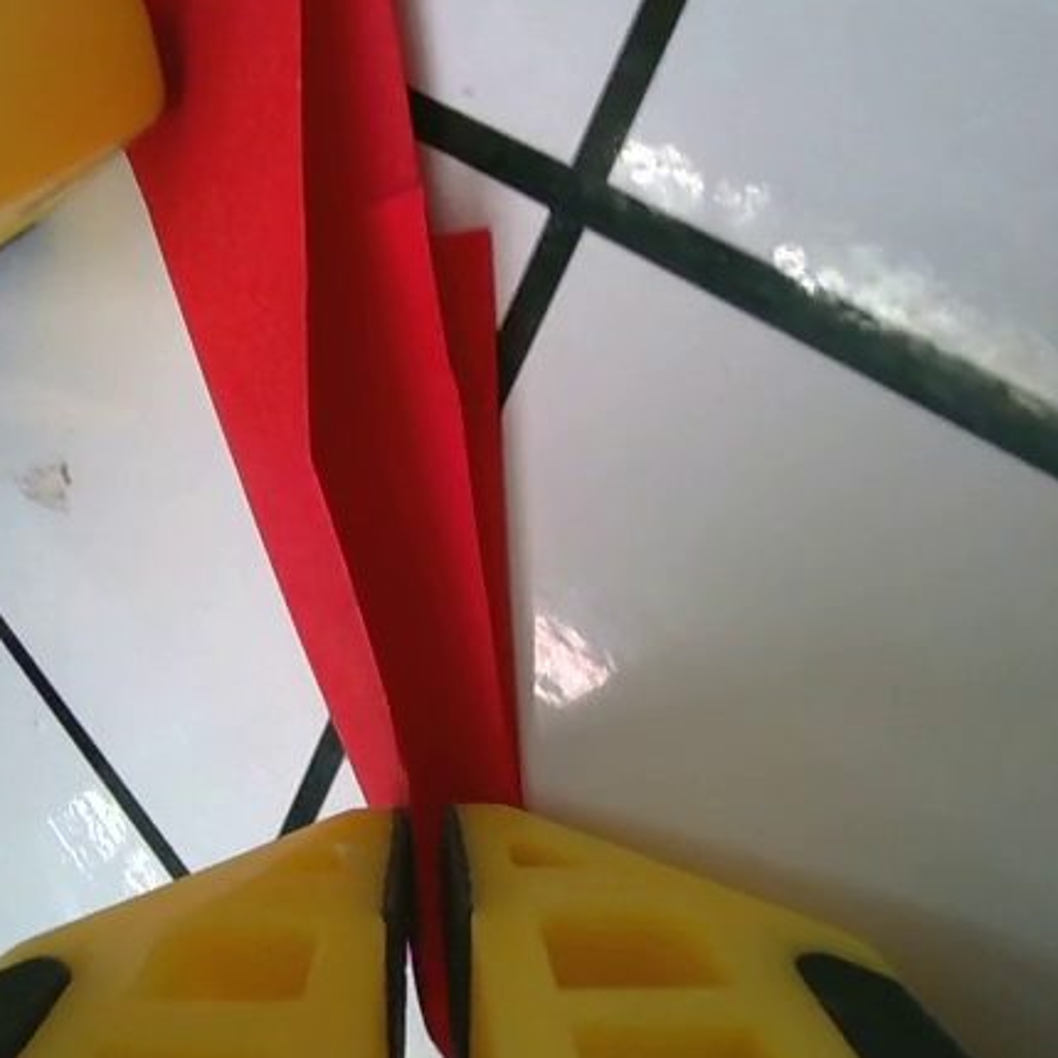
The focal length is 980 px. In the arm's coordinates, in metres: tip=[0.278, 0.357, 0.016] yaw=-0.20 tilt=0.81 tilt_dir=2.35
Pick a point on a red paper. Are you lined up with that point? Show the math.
Red paper: pixel (274, 168)
Spot straight below the gripper: (439, 853)
Offset right in the image ≈ -0.017 m
Offset up in the image ≈ 0.068 m
Image right, in the arm's axes = (cos(yaw), sin(yaw)) = (cos(-0.20), sin(-0.20)) = (0.980, -0.199)
Image up, in the arm's axes = (-sin(yaw), cos(yaw)) = (0.199, 0.980)
Move = offset right × image right + offset up × image up = -0.017 × (0.980, -0.199) + 0.068 × (0.199, 0.980) = (-0.003, 0.070) m
New position = tip + move = (0.278, 0.357) + (-0.003, 0.070) = (0.275, 0.427) m
Distance to move = √((-0.003)² + 0.070²) = 0.070 m
Lined up (within 0.02 m)? 0.070 ≥ 0.02, so no
